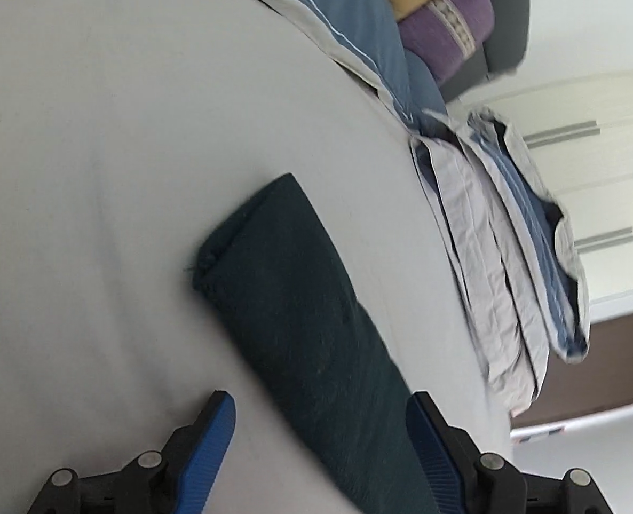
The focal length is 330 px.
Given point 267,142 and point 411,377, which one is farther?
point 411,377

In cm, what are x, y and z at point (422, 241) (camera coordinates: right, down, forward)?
(15.3, -2.5, 45.7)

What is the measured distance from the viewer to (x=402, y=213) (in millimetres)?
409

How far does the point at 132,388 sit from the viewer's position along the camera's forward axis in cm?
8.1

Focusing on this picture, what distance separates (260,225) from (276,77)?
0.509 ft

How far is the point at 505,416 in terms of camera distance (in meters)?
1.090

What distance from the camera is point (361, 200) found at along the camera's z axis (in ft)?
0.954

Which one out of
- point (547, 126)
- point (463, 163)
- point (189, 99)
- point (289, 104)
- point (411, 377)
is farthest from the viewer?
point (547, 126)

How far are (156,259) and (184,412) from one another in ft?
0.176

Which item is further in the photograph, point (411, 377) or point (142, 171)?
point (411, 377)

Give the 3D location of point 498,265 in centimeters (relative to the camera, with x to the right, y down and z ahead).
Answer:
(39.8, 0.6, 63.7)

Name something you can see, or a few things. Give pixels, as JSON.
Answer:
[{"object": "sheet", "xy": [25, 207]}]

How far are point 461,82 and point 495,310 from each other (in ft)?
3.887

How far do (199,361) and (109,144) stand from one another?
0.088 m

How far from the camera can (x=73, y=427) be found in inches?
2.42

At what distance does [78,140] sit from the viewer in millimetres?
89

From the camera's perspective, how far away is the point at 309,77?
291 millimetres

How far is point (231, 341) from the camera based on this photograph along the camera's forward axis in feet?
0.402
